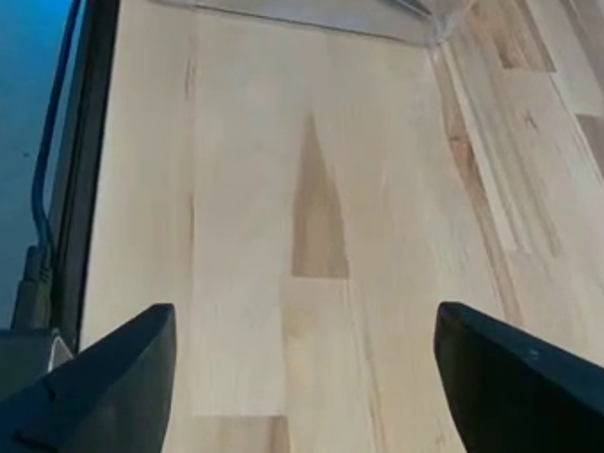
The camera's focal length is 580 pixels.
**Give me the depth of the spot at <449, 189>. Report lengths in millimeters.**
About 355 millimeters.

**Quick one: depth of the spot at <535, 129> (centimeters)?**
The camera is 39.9 centimeters from the spot at <535, 129>.

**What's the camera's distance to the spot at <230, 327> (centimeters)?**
Around 27.8 centimeters.

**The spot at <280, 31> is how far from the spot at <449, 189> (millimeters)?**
Approximately 158 millimeters.

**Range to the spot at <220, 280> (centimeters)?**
The spot at <220, 280> sits about 28.9 centimeters away.

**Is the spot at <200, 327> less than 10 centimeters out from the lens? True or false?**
False

